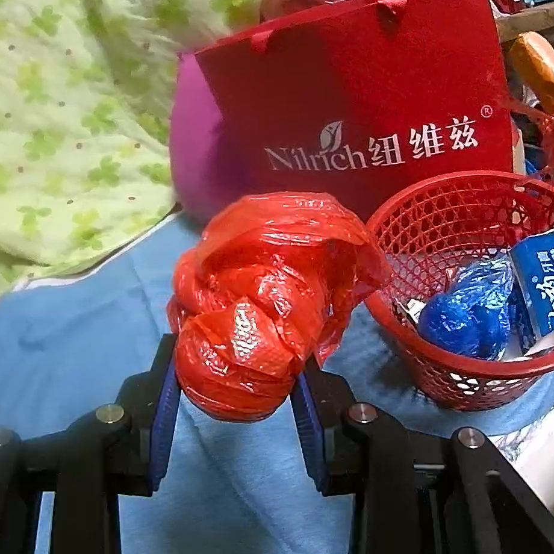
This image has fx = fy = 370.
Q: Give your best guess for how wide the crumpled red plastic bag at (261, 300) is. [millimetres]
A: 71 mm
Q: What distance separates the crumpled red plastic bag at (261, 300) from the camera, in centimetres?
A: 9 cm
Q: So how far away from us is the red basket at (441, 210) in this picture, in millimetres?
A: 348 mm
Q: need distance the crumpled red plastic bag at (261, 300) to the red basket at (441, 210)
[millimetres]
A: 340 mm
